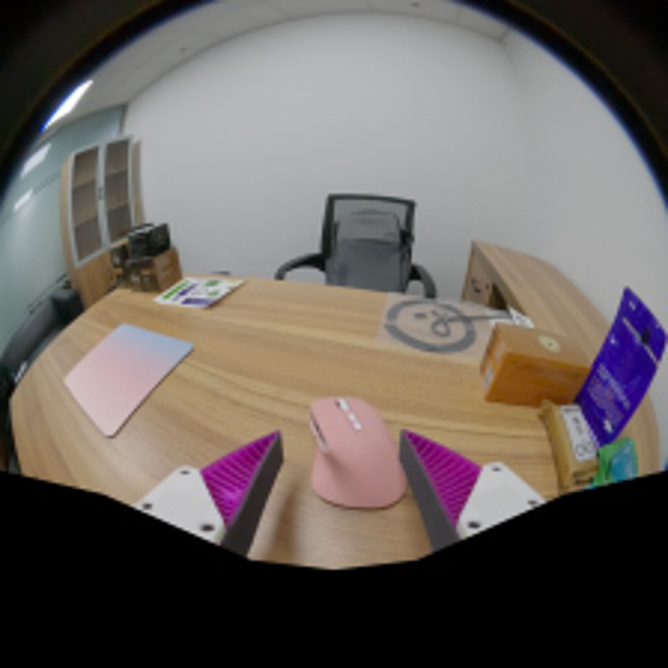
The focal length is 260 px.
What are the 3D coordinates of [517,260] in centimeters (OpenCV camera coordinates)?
(73.9, -29.3, 83.2)

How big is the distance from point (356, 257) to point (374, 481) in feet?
3.094

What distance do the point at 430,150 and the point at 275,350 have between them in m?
1.475

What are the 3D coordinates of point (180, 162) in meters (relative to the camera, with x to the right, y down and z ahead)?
(-1.303, -1.446, 1.536)

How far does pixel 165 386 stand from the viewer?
293 millimetres

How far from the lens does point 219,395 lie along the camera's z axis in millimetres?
288

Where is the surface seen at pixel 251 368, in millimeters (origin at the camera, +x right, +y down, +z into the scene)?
(-109, 46, 331)

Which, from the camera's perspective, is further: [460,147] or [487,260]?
[460,147]

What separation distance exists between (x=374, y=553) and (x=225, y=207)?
82.47 inches

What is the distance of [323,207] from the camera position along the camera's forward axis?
5.002 feet

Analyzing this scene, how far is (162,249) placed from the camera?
531 mm

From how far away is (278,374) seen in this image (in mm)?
322

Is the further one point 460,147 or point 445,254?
point 445,254

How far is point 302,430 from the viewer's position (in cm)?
25.1

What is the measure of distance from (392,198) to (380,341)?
0.972m

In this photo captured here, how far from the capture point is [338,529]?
164mm

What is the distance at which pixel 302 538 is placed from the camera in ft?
0.514

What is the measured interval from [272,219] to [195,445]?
171.8 centimetres

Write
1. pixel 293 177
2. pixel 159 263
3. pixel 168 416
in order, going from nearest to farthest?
pixel 168 416
pixel 159 263
pixel 293 177

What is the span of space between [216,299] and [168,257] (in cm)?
24.0

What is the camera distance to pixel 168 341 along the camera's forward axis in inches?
14.72

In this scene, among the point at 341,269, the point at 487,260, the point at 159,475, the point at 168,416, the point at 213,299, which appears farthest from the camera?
the point at 341,269

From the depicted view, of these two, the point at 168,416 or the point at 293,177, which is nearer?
the point at 168,416
